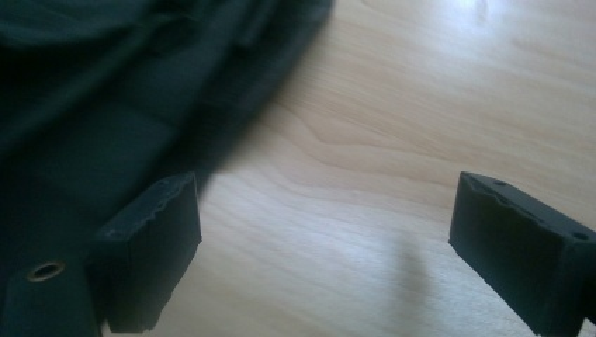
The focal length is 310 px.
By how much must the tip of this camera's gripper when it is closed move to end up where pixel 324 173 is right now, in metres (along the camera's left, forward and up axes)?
(-0.003, 0.027, 0.004)

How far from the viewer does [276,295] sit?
0.115 meters

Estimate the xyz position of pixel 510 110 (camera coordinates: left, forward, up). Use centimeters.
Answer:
(-10.6, 15.1, 2.9)

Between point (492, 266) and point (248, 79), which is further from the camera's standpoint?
point (248, 79)

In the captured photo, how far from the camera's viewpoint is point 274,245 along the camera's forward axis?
4.91 inches

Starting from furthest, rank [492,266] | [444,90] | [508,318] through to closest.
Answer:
[444,90] > [508,318] > [492,266]

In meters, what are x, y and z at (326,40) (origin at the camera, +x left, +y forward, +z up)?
(-0.017, 0.181, 0.076)

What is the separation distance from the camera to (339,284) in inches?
4.57

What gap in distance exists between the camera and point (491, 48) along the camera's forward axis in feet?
0.563

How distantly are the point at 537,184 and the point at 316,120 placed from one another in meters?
0.102

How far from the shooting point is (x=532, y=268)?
65 mm

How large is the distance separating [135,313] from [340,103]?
128 mm

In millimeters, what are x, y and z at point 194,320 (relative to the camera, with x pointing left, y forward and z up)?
(38, 112, -56)

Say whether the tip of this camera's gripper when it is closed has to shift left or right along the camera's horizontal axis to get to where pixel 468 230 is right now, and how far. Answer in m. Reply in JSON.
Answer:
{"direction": "right", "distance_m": 0.038}

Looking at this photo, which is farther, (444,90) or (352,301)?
(444,90)

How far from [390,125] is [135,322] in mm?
129

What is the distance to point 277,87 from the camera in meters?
0.165

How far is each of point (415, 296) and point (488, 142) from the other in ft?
0.268

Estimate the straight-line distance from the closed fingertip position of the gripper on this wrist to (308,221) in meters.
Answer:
0.023

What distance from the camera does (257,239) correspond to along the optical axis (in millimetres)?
126

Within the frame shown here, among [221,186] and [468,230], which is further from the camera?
[221,186]

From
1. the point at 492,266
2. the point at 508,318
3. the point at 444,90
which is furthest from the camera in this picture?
the point at 444,90

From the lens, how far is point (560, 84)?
0.515 feet

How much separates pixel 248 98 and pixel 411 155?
3.41 inches

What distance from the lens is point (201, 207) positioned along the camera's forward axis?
0.134 metres

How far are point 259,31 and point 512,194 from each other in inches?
6.27

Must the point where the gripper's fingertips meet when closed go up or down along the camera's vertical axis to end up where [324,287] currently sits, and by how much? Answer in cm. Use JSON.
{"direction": "down", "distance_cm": 3.9}
